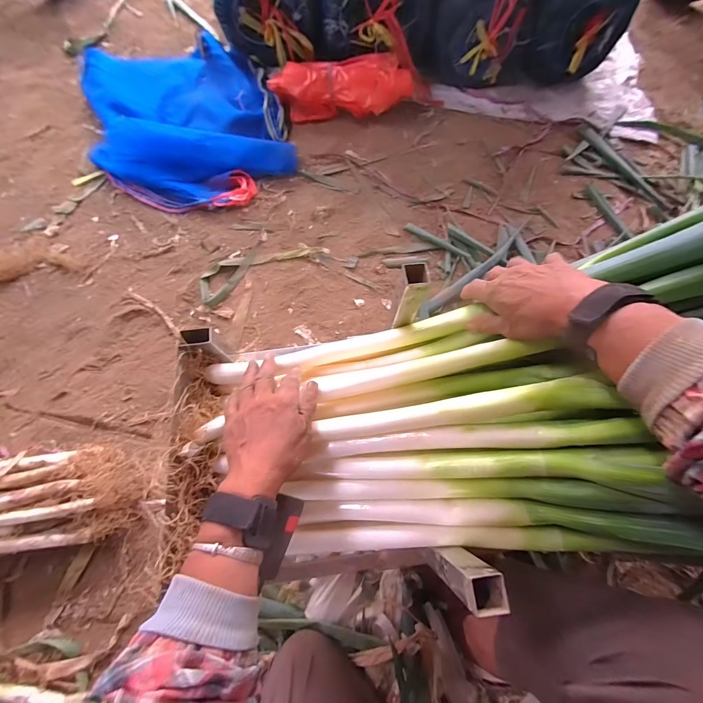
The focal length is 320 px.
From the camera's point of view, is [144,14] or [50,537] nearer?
[50,537]

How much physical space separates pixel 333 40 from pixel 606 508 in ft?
3.98

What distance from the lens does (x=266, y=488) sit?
26.3 centimetres

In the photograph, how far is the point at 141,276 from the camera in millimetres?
747

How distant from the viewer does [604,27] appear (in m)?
0.86

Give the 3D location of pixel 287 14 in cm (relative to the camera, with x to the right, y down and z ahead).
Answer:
(-17.3, -90.9, 85.8)

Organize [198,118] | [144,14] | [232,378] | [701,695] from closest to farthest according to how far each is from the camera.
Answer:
[701,695] → [232,378] → [198,118] → [144,14]

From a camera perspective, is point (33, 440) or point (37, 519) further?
point (33, 440)

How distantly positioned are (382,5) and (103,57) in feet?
2.72

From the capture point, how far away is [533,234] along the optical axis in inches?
32.07

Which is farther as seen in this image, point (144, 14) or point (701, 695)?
point (144, 14)

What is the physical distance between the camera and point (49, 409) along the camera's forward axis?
627 mm

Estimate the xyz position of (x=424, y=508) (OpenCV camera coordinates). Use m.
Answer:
(0.073, 0.157, 0.319)

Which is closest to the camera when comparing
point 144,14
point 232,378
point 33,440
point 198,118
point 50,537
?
point 232,378

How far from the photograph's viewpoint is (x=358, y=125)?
90.8 centimetres

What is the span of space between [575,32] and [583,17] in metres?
0.03

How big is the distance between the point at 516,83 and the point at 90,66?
4.173 ft

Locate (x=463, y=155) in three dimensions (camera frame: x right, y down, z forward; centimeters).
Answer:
(31.4, -54.8, 89.2)

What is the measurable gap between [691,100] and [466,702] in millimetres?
1616

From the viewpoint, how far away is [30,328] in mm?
683

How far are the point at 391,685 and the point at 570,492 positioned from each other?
0.43m

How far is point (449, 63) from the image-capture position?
0.91 metres

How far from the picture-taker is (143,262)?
0.76m
